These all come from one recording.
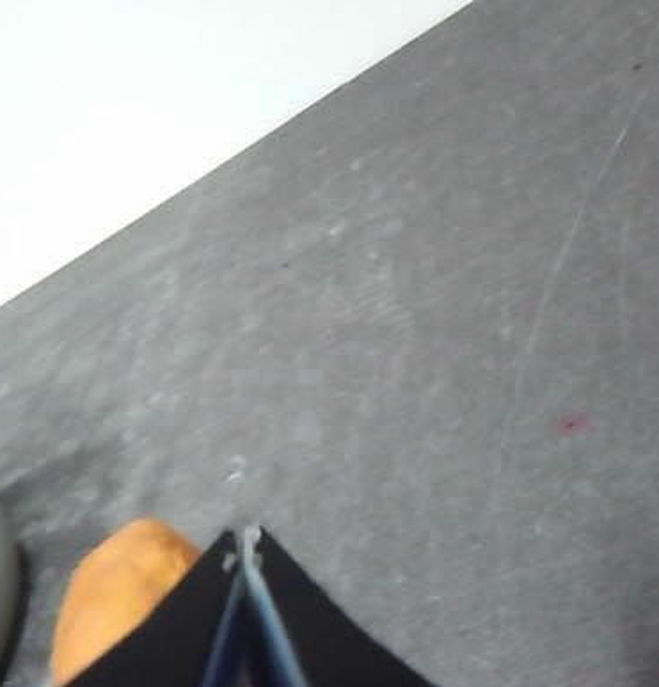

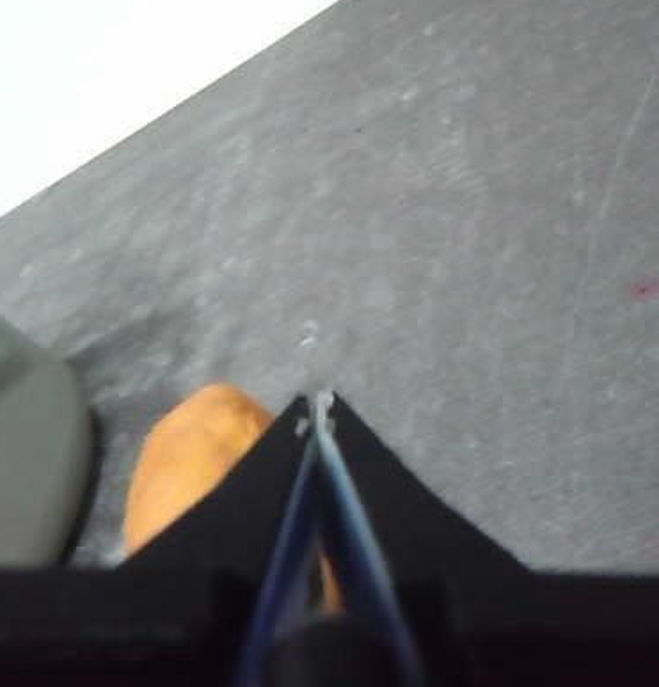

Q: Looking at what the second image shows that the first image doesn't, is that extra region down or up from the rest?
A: Down.
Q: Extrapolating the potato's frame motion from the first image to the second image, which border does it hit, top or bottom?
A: Top.
